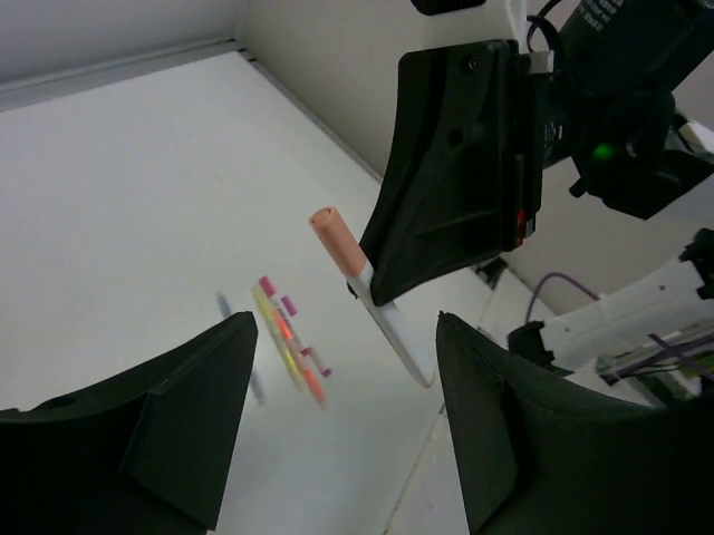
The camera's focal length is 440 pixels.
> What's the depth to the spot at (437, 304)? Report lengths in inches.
30.0 in
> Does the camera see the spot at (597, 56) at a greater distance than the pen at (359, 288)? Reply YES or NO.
YES
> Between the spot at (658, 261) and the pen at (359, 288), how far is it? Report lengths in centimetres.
79.3 cm
